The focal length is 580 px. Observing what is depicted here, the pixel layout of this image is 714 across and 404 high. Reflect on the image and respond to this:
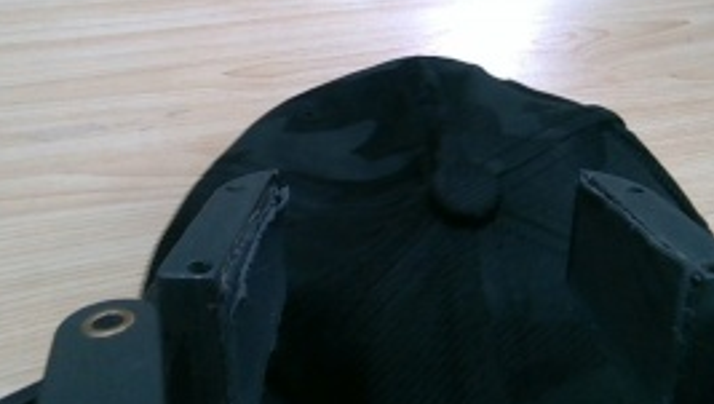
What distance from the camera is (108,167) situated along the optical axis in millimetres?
270

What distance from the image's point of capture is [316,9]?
36.6 cm

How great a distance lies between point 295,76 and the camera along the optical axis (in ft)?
1.06

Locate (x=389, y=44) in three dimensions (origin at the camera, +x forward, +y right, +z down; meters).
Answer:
(0.349, 0.020, -0.096)

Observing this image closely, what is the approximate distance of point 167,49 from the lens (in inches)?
12.85

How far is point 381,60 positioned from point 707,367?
29.0cm

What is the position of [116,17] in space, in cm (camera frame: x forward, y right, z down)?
(34.0, -14.2, -10.9)

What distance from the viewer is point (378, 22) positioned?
0.36 m

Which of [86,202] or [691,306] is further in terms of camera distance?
[86,202]

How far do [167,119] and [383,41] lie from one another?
0.14m

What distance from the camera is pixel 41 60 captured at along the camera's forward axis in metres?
0.31

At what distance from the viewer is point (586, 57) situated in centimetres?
36.3

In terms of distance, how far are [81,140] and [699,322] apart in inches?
10.82

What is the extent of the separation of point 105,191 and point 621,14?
0.35 metres

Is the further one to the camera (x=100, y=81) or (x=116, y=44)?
(x=116, y=44)

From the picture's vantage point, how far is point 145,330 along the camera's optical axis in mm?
64

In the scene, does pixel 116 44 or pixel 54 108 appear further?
pixel 116 44
